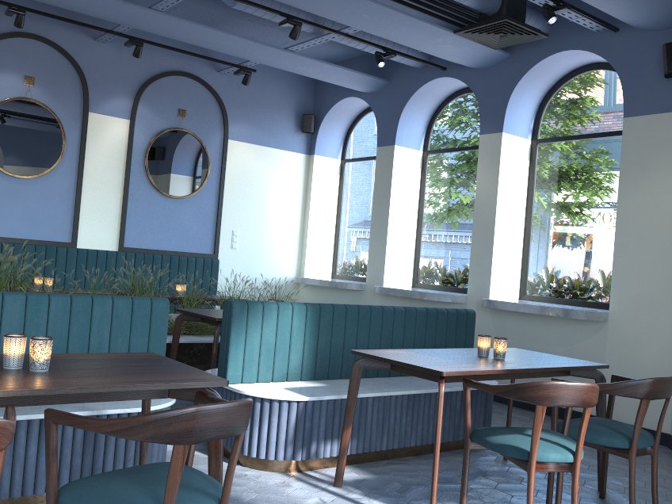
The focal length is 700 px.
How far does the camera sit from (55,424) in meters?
2.11

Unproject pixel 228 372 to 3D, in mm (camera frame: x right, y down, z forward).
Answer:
(-640, 719, 4180)

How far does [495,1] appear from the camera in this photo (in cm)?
624

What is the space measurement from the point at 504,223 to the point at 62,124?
487 cm

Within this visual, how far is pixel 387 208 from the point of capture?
27.5ft

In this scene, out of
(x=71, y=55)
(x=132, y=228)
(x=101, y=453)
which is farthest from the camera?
(x=132, y=228)

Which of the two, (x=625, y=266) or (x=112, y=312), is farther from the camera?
(x=625, y=266)

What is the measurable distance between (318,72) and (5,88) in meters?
3.36

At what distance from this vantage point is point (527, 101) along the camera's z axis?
23.8ft

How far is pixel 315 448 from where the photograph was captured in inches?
161

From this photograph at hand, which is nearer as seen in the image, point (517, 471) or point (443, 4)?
point (517, 471)

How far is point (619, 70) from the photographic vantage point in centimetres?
617

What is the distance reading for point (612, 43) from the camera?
6.24 metres

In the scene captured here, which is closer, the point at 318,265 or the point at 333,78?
the point at 333,78

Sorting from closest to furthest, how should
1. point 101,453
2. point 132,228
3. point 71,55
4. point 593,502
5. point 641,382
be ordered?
point 101,453
point 641,382
point 593,502
point 71,55
point 132,228

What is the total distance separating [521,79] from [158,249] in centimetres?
453

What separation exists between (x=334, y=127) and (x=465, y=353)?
602cm

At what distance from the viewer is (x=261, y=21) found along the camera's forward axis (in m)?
8.00

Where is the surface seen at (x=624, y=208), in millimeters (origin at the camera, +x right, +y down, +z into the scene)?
(2461, -368, 6030)

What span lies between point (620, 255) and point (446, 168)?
2780 mm

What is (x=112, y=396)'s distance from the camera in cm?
250

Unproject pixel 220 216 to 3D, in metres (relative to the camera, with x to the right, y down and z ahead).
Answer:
(-1.46, -0.45, 8.87)

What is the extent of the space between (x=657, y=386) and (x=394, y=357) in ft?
4.31
